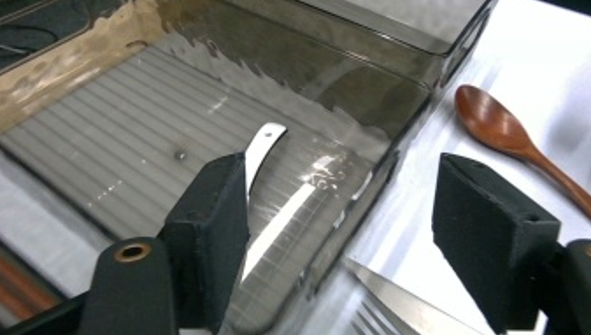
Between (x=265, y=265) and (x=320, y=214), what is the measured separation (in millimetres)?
46

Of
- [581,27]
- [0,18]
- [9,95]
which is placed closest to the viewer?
[0,18]

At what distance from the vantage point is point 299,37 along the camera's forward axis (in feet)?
0.76

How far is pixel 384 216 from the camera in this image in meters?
0.24

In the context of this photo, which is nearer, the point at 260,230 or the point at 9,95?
the point at 260,230

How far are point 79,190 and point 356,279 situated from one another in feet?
0.58

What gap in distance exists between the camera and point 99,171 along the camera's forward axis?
0.826 ft

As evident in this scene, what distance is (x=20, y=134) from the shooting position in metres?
0.27

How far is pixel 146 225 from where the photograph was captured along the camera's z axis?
0.752 feet

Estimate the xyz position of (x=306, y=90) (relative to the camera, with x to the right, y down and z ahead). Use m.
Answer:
(0.007, -0.053, 0.258)

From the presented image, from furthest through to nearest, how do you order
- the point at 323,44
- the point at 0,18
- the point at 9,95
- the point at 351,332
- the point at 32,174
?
the point at 9,95
the point at 0,18
the point at 323,44
the point at 351,332
the point at 32,174

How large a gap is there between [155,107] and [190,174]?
7.1 cm

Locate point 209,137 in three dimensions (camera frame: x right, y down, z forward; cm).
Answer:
(-6.1, -2.1, 27.3)

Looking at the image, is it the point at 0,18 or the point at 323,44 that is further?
the point at 0,18

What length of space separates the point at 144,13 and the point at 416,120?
24.4 centimetres

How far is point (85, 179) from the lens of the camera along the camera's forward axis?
247 mm

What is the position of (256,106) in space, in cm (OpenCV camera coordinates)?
(-2.9, -4.7, 29.3)

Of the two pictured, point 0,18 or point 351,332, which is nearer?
point 351,332

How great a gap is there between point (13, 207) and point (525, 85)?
390mm

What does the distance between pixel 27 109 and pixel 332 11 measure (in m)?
0.28

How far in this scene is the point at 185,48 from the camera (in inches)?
12.10

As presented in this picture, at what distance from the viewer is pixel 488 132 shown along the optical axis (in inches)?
10.62

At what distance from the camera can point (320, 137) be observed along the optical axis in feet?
0.91
